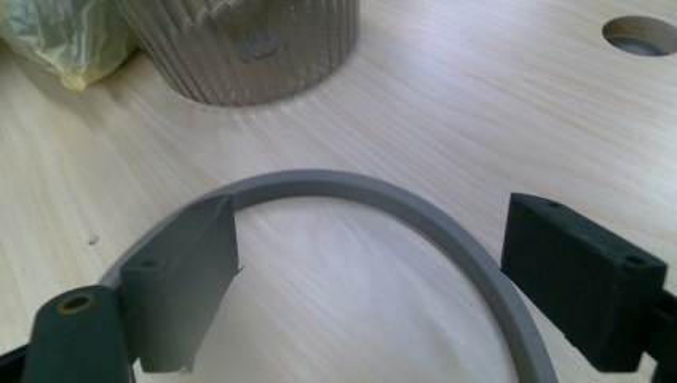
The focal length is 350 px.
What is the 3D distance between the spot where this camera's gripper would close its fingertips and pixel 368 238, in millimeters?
74

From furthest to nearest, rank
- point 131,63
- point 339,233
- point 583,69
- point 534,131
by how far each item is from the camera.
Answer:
point 131,63
point 583,69
point 534,131
point 339,233

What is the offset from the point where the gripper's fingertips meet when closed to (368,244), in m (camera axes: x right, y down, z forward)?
(0.007, 0.022, 0.069)

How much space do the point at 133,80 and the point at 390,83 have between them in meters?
0.211

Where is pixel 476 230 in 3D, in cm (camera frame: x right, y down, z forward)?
(7.2, 2.1, 17.9)

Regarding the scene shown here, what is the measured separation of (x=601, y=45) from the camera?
0.248 meters

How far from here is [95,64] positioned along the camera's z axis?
0.269 metres

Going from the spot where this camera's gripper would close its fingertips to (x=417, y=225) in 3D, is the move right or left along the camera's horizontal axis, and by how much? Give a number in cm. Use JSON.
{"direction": "right", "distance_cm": 3.3}

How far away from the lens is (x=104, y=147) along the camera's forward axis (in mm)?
245

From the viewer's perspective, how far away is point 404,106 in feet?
0.770

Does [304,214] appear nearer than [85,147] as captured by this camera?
Yes

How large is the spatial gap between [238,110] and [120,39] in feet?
0.432

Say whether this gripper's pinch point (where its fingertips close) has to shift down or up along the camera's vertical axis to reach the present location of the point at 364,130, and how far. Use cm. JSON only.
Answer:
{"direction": "up", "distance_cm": 4.6}

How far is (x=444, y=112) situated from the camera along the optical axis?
0.228 m

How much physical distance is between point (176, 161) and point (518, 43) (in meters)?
0.261

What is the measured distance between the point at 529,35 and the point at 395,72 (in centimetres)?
10.9

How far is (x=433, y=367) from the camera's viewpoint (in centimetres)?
14.7

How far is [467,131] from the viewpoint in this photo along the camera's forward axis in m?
0.217

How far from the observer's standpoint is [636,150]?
0.196m

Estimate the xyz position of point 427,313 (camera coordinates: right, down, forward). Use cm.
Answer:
(4.1, 5.7, 15.9)

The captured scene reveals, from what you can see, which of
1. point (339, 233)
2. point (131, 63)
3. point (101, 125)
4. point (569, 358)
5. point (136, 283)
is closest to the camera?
point (136, 283)

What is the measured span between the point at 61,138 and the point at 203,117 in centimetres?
11.0

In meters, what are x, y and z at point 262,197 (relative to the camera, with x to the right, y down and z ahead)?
(-0.043, 0.004, 0.200)

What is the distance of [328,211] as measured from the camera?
0.639 feet

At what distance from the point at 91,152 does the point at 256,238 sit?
0.150 meters

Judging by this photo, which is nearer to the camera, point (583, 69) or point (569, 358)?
point (569, 358)

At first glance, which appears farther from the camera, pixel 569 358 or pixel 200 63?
pixel 200 63
